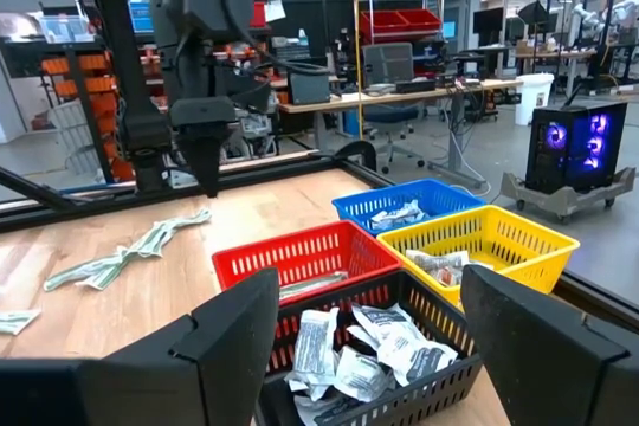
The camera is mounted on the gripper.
* **the trays near (368, 284) approach depth from the fingertips (cm):** 18.2
* **left/right shift for the trays near (368, 284) (cm):** right by 2.0
* **Wrist image vertical direction from the gripper axis for the trays near (368, 284):** down
